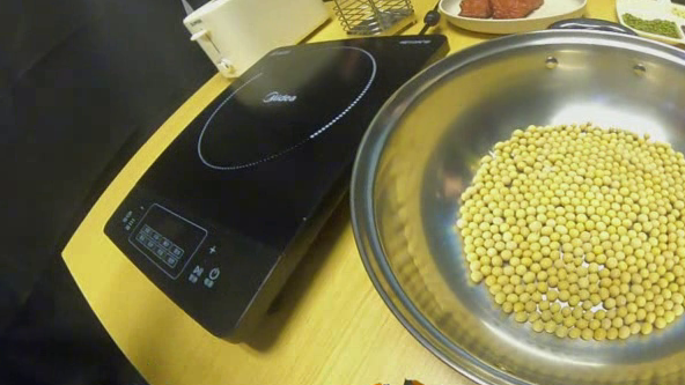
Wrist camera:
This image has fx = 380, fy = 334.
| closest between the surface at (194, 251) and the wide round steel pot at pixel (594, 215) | the wide round steel pot at pixel (594, 215) |
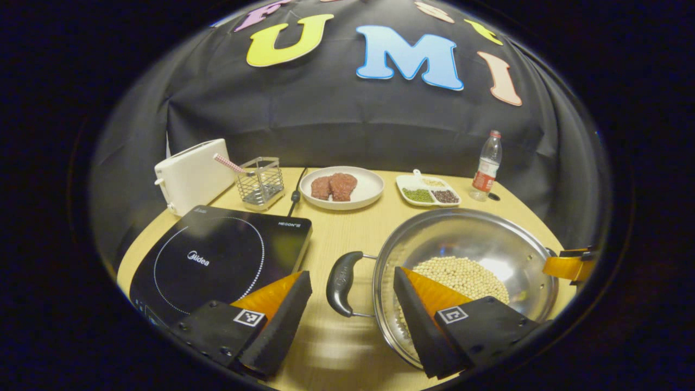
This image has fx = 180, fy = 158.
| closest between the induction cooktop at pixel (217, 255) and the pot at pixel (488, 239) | the induction cooktop |
